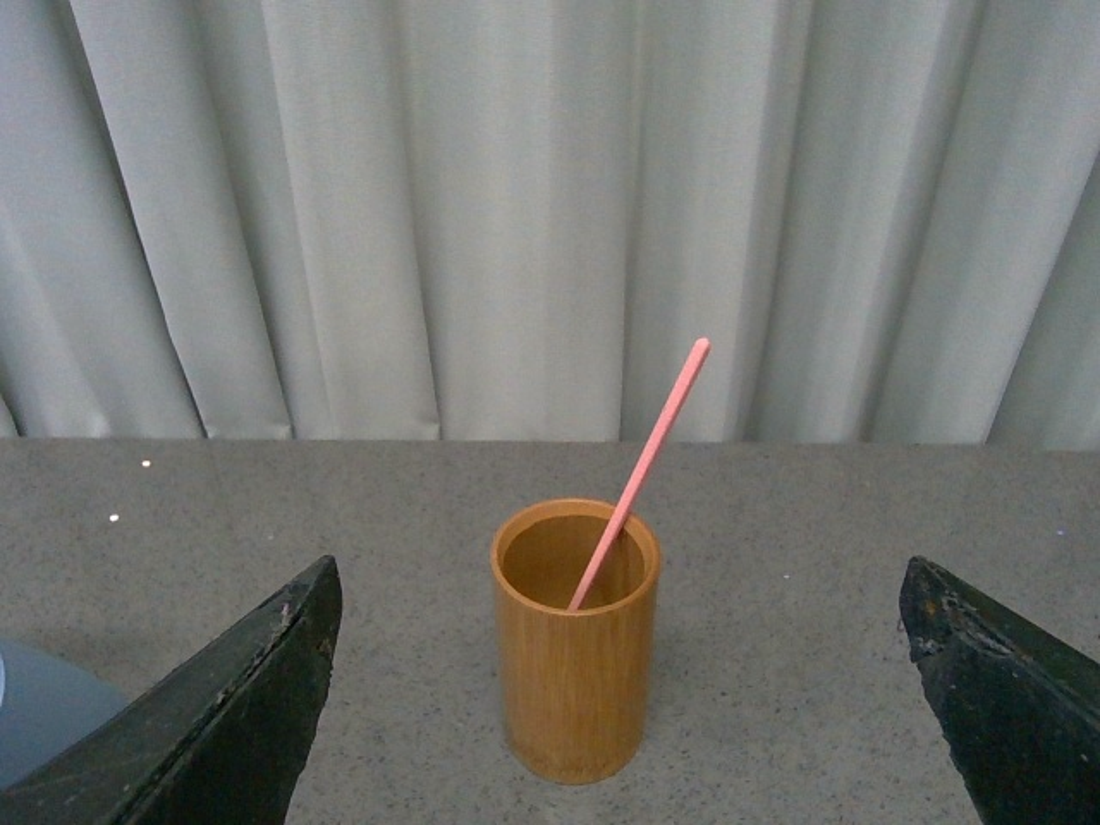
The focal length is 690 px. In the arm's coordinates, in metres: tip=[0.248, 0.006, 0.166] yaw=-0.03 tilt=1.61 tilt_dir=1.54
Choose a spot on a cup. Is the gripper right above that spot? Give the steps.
Cup: at (574, 666)
Going straight down, the gripper lands: below the image
Gap right in the image ≈ -0.002 m
Gap up in the image ≈ 0.143 m
Image right, in the arm's axes = (cos(yaw), sin(yaw)) = (cos(-0.03), sin(-0.03)) = (1.000, -0.030)
Image up, in the arm's axes = (-sin(yaw), cos(yaw)) = (0.030, 1.000)
Move = gap right × image right + gap up × image up = -0.002 × (1.000, -0.030) + 0.143 × (0.030, 1.000) = (0.002, 0.143) m
New position = tip + move = (0.248, 0.006) + (0.002, 0.143) = (0.250, 0.149) m
Length of the move = √(0.002² + 0.143²) = 0.143 m
Lined up (within 0.02 m)? 0.143 ≥ 0.02, so no
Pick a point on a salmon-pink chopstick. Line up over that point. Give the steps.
Salmon-pink chopstick: at (696, 356)
Going straight down, the gripper lands: below the image
Gap right in the image ≈ 0.058 m
Gap up in the image ≈ 0.219 m
Image right, in the arm's axes = (cos(yaw), sin(yaw)) = (cos(-0.03), sin(-0.03)) = (1.000, -0.030)
Image up, in the arm's axes = (-sin(yaw), cos(yaw)) = (0.030, 1.000)
Move = gap right × image right + gap up × image up = 0.058 × (1.000, -0.030) + 0.219 × (0.030, 1.000) = (0.065, 0.217) m
New position = tip + move = (0.248, 0.006) + (0.065, 0.217) = (0.313, 0.223) m
Length of the move = √(0.065² + 0.217²) = 0.227 m
Lined up to begin with (within 0.02 m)? 0.227 ≥ 0.02, so no
